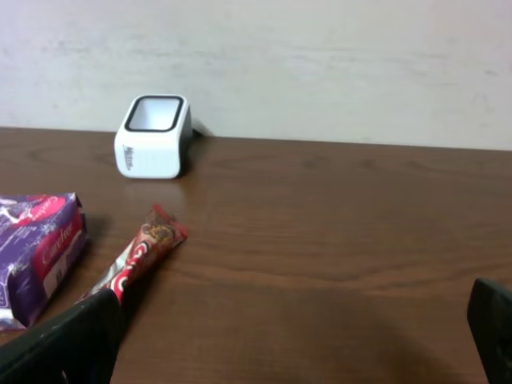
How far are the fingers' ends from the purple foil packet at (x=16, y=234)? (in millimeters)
About 299 millimeters
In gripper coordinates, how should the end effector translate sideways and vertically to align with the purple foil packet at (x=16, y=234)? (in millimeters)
Left by 229 millimeters, down by 82 millimeters
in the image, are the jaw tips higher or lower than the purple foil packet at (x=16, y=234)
Lower
